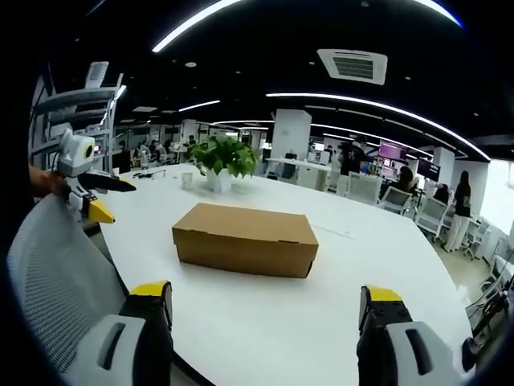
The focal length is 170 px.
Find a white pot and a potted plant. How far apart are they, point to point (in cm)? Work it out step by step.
White pot: pixel (220, 182), depth ~ 86.4 cm
Potted plant: pixel (223, 158), depth ~ 78.7 cm
Offset in the image plane ~ 11.3 cm
Depth offset = 86.4 - 78.7 = 7.7 cm
Distance = sqrt(offset in the image plane**2 + depth offset**2) = sqrt(11.3**2 + 7.7**2) = 13.7 cm
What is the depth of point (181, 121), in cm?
533.2
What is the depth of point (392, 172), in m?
2.73
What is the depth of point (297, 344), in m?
0.19
